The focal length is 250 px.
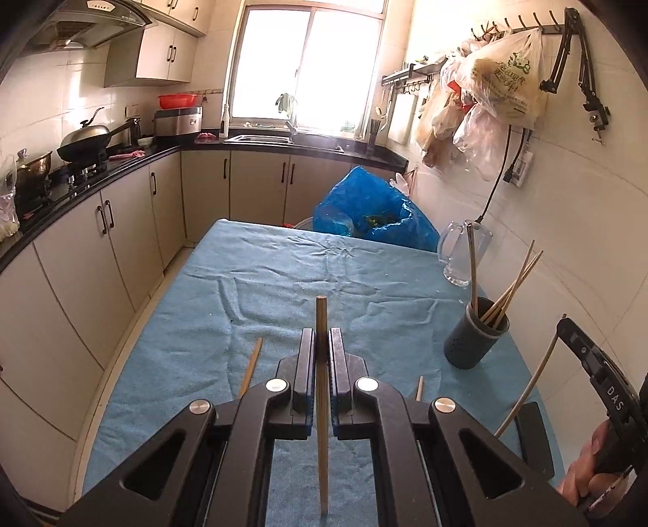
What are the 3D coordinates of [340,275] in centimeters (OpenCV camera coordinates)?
(3.7, 0.9, 50.4)

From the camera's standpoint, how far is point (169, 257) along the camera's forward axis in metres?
1.43

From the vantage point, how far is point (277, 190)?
4.850ft

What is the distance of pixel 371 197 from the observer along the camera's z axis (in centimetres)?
86.2

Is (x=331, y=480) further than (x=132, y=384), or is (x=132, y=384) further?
(x=132, y=384)

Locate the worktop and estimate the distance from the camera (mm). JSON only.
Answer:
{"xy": [284, 276], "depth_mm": 472}

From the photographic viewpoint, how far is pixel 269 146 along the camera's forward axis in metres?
1.31

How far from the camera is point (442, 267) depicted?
620 mm

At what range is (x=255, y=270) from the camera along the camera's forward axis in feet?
1.55

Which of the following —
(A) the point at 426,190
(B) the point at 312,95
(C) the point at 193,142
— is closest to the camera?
(A) the point at 426,190

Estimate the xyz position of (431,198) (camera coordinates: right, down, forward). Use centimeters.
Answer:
(52.8, -34.9, 107.9)

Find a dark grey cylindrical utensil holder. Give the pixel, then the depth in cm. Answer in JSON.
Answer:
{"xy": [475, 337], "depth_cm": 31.5}

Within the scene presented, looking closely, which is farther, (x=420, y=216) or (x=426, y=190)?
(x=426, y=190)

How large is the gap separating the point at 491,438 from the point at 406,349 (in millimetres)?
353

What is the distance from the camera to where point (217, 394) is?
259mm

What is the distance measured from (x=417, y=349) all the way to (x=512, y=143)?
69.3 cm

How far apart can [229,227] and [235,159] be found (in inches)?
39.19

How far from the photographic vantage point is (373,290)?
0.48 metres

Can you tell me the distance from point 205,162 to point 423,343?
60.53 inches
